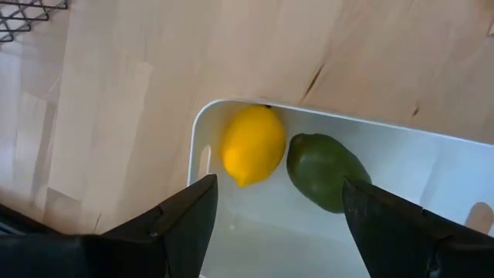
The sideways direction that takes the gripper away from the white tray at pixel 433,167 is left.
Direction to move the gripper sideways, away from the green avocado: left.
